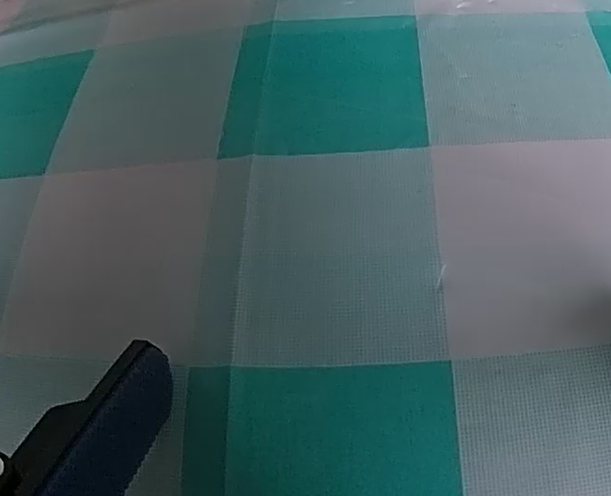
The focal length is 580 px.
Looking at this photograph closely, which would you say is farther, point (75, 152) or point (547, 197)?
point (75, 152)

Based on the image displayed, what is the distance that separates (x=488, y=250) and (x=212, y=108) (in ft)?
0.29

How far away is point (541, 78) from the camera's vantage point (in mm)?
150

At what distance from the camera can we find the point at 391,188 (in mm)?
140

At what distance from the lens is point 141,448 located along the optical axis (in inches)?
4.05

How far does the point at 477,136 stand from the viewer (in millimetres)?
144

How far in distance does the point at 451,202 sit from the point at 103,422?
0.302 feet

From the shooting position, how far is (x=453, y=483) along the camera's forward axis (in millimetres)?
104

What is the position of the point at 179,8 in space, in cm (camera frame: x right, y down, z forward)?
(-4.9, -8.5, 19.5)

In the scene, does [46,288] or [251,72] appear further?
[251,72]

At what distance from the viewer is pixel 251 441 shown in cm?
11.5

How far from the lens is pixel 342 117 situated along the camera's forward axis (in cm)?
15.4

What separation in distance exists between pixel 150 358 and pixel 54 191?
7.5 centimetres

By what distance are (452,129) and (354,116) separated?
27 mm

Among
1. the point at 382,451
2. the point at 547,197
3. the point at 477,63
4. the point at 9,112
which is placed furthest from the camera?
the point at 9,112

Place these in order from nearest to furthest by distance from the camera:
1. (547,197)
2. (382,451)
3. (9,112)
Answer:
(382,451) < (547,197) < (9,112)

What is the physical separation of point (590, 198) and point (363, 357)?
0.07 meters

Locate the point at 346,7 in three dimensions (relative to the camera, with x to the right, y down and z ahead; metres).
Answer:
(0.012, -0.080, 0.180)

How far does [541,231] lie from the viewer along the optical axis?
0.416ft

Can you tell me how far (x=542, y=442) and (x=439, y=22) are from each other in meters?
0.13

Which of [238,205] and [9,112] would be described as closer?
[238,205]

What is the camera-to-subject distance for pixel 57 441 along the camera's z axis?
79 mm

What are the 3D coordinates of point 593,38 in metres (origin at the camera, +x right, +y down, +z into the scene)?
(0.089, -0.065, 0.155)
